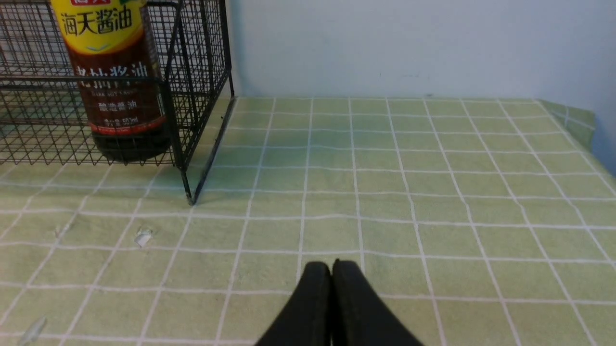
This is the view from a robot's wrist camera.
**Question:** how far away is the surface at (52, 243) from the camera in this shot
Use meters.
**Answer:** 0.351 m

**Question:** Distance between the surface at (325, 212) and the surface at (125, 72) please
Use meters.
**Answer:** 0.199 m

**Question:** The surface at (125, 72) is how far from the camera? Use meters.
**Answer:** 0.346 m

**Question:** Need depth of the surface at (344, 75) from the camera. Use meters.
**Answer:** 0.569 m

**Question:** Quick one: depth of the surface at (183, 216)? Use meters.
**Answer:** 0.380 m

